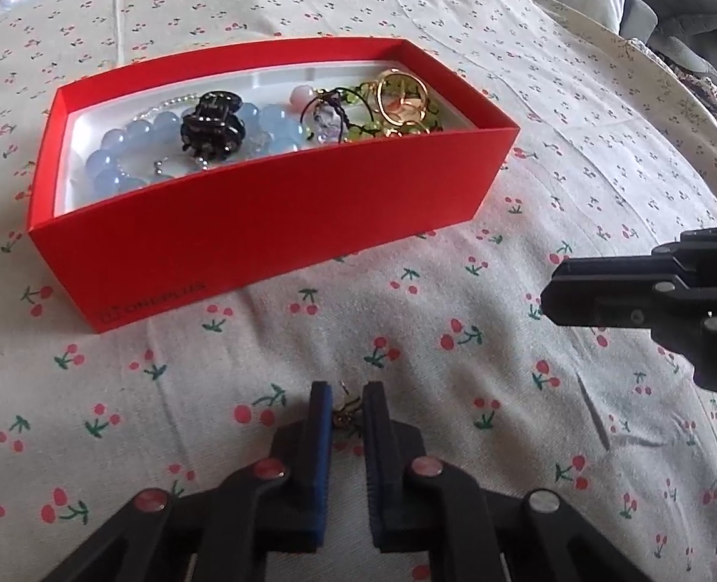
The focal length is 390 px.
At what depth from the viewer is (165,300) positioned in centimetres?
12.0

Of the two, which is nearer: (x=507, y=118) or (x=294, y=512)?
(x=294, y=512)

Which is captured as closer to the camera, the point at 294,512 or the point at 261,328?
the point at 294,512

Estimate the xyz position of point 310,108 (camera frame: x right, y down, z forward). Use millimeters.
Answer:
(-20, -77, 149)

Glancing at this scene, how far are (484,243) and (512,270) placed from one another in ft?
0.061

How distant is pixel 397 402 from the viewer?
0.125 meters

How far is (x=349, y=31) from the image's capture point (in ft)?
0.949

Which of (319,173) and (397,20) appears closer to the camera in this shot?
(319,173)

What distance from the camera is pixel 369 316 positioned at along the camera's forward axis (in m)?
0.139

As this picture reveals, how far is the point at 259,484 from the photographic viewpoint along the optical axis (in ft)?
0.229

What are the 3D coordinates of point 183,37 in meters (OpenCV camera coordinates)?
(-0.139, -0.206, 0.237)

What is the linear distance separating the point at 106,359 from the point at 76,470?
0.040m

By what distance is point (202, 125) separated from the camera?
11.4 centimetres

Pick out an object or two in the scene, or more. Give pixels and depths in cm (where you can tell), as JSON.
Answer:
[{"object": "cherry-print sheet", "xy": [549, 123], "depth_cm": 26.0}, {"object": "pale blue bead bracelet", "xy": [130, 154]}, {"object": "small gold earring", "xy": [345, 409], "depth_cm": 12.0}]

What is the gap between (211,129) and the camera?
4.58 inches

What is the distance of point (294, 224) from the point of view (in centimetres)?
12.4

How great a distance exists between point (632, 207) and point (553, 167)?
7.3 centimetres

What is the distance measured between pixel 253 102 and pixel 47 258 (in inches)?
4.14
